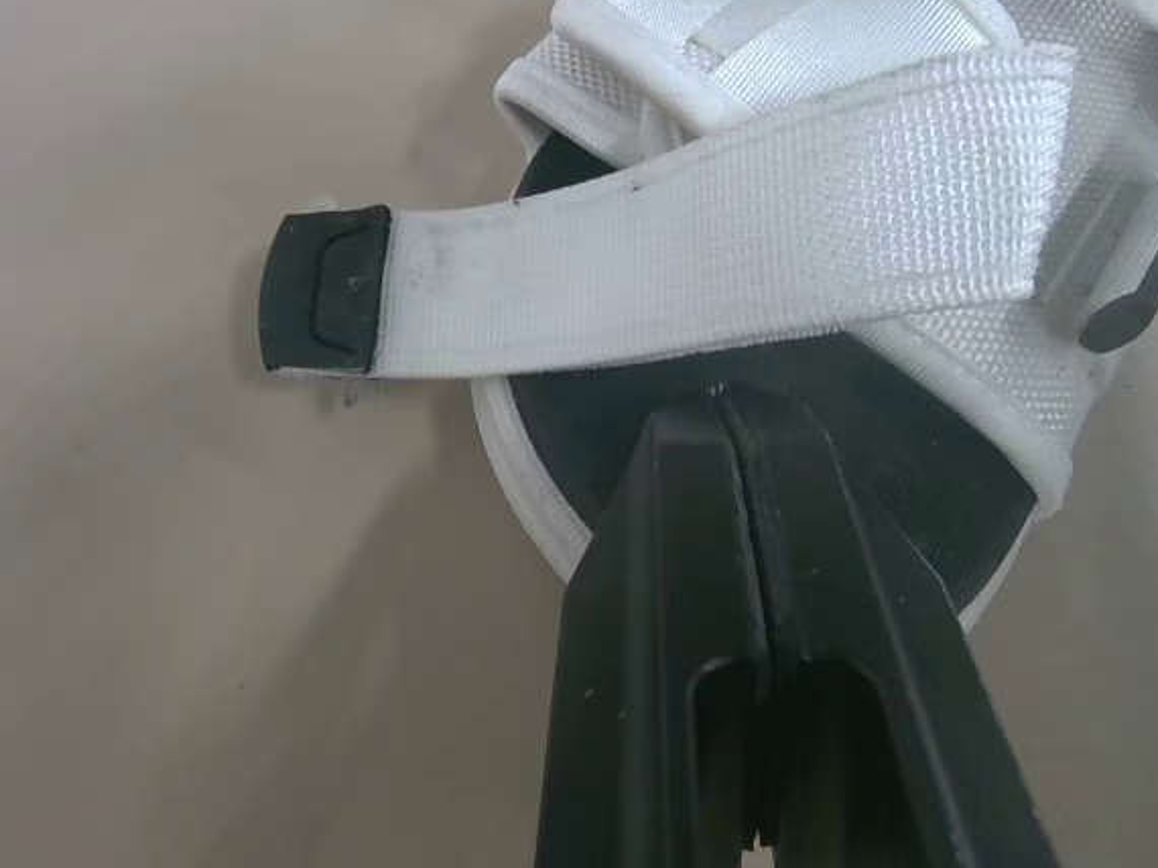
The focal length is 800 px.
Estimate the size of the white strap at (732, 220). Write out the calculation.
Actual size ≈ 8.8 cm
Opposite edges: (384, 281), (1056, 164)
Size in pixels = √((1056 − 384)² + (281 − 164)²) = 682 px
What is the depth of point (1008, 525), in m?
0.10
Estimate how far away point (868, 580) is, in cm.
6.0
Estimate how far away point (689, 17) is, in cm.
10.8
